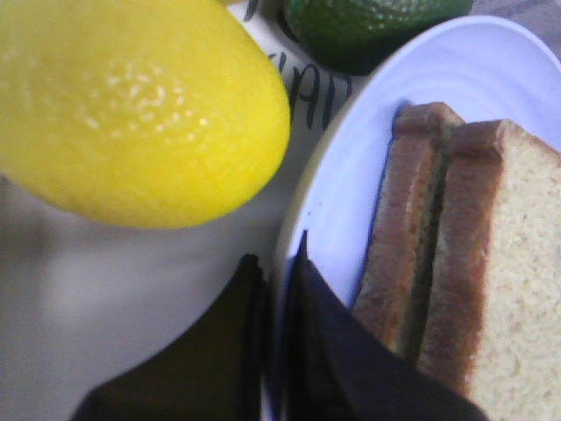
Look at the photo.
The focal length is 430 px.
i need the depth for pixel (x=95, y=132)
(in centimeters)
around 7.9 cm
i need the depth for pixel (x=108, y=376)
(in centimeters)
around 12.2 cm
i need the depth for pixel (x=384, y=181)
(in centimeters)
around 17.0 cm
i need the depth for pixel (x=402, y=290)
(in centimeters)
around 15.2 cm
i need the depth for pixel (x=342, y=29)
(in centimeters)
around 14.9 cm
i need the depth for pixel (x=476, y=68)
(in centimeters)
around 18.9 cm
